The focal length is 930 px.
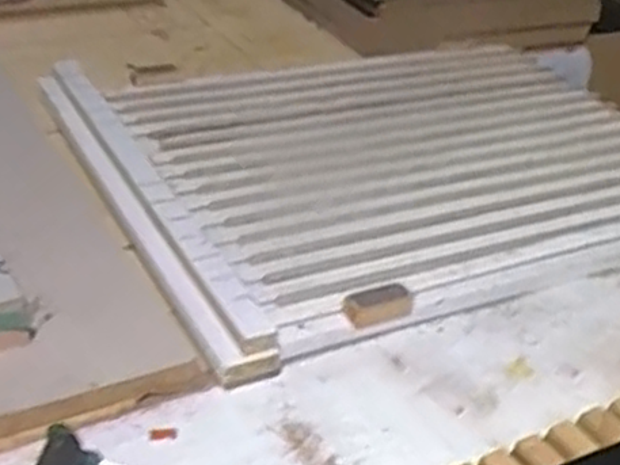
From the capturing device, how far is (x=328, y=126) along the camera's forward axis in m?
1.035

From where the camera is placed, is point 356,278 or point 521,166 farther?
point 521,166

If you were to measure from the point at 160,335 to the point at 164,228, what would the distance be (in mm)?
113

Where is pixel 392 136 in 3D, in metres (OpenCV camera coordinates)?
(0.092, -0.107, 1.032)

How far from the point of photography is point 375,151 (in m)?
0.995

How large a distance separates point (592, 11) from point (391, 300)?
4.354 feet

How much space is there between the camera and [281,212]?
0.876 meters

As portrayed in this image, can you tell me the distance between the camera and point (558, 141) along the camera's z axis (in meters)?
1.053

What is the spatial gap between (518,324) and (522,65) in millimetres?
547

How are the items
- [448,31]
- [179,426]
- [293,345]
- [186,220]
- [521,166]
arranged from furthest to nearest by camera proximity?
1. [448,31]
2. [521,166]
3. [186,220]
4. [293,345]
5. [179,426]

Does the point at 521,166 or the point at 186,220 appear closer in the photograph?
the point at 186,220

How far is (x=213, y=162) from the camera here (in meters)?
0.937

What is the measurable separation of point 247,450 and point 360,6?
43.74 inches

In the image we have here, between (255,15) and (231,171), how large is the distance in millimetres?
390

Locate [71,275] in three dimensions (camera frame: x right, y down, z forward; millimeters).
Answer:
(-190, 35, 743)

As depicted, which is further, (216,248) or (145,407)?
(216,248)

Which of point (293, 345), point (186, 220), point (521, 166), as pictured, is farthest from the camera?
point (521, 166)

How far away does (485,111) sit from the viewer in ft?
3.609

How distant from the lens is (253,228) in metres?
0.843

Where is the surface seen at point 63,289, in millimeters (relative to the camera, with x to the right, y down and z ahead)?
(-192, 44, 726)

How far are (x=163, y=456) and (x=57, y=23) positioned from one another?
27.22 inches

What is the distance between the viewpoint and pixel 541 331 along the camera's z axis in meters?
0.784

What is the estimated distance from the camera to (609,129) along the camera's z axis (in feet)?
3.534
